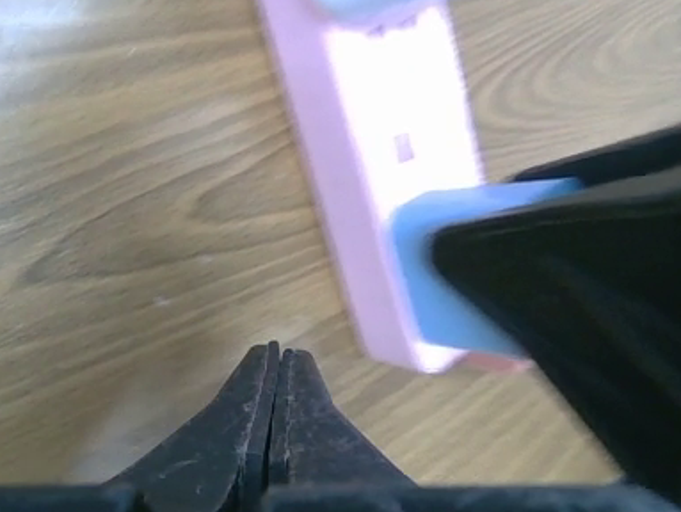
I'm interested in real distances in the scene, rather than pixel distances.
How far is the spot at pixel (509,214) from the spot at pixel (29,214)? Roughly 4.1 in.
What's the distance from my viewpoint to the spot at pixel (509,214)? I'd estimate 5.8 in.
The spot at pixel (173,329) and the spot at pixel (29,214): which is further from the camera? The spot at pixel (173,329) sits farther back.
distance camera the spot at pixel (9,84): Around 5.8 in.
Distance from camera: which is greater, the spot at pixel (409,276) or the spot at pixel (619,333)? I'd go with the spot at pixel (409,276).
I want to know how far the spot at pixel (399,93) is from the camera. Maybe 7.4 in.
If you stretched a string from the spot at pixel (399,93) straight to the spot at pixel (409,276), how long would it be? It's about 1.9 in.
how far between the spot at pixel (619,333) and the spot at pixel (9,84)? Around 5.3 in.
